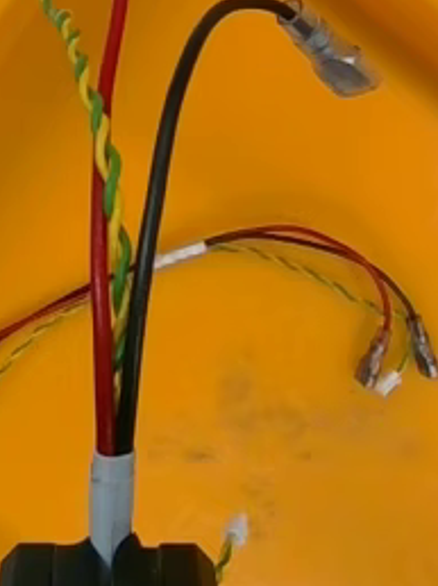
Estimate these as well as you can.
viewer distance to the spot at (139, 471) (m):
0.335
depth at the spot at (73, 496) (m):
0.337
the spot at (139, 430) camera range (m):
0.330
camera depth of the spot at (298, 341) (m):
0.321
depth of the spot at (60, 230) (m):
0.299
